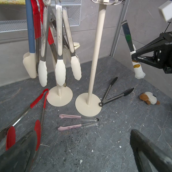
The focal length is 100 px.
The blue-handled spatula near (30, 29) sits 311 millimetres from the gripper's fingertips.
